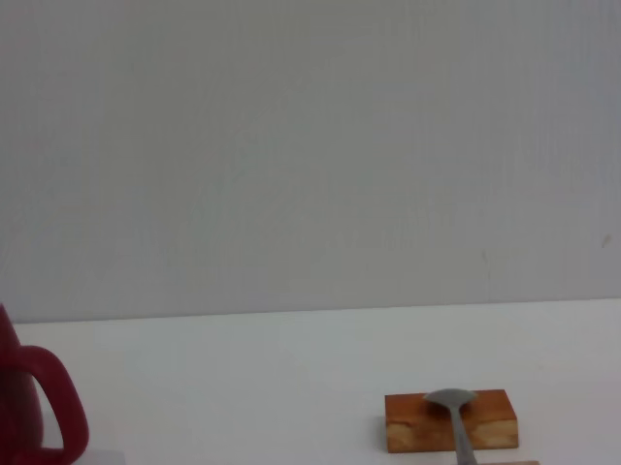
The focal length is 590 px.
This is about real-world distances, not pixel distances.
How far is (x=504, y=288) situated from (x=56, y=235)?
375mm

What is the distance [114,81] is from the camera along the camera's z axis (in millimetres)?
458

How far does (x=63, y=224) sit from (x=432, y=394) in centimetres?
35.8

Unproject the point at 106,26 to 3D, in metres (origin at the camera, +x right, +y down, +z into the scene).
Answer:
(-0.158, -0.156, 0.445)

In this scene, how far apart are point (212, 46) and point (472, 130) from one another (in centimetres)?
20.1

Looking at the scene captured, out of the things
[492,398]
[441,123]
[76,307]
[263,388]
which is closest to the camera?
[492,398]

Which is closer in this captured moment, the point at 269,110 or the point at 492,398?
the point at 492,398

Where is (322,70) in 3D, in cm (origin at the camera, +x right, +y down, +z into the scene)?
(0.4, -12.1, 43.3)

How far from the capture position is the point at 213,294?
1.653 ft

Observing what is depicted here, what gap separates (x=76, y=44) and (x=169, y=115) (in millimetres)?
87

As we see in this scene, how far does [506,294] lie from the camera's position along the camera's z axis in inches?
18.37

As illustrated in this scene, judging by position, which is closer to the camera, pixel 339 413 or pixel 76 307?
pixel 339 413

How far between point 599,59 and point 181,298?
0.372m

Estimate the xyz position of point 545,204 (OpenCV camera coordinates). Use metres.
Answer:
(0.171, -0.022, 0.443)

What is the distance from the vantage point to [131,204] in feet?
1.606

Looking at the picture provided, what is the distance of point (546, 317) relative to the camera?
0.432 m

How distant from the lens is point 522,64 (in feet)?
1.361

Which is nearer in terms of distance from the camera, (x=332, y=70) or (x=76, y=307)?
(x=332, y=70)

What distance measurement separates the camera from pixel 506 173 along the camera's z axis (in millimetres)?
440

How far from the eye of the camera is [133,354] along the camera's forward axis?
444 mm

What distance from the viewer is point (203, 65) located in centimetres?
44.4

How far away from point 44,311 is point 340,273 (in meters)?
0.272

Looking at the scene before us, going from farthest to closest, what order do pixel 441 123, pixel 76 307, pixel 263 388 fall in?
pixel 76 307
pixel 441 123
pixel 263 388
